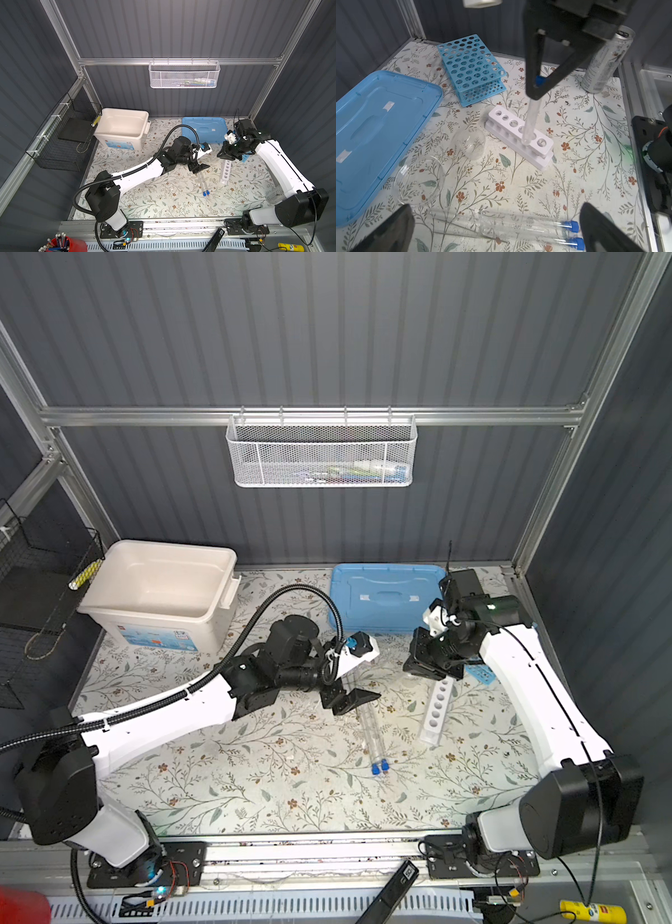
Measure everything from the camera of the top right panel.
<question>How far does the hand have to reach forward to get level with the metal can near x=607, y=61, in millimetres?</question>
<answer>327 millimetres</answer>
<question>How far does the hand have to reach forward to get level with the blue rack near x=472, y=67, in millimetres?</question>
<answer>397 millimetres</answer>
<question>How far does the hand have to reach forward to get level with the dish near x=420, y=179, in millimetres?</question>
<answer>189 millimetres</answer>
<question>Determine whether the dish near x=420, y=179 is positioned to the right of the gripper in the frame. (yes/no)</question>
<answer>no</answer>
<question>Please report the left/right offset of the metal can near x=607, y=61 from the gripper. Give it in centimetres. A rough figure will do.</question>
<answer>right 25 centimetres</answer>
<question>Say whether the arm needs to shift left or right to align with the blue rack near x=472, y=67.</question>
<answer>left</answer>
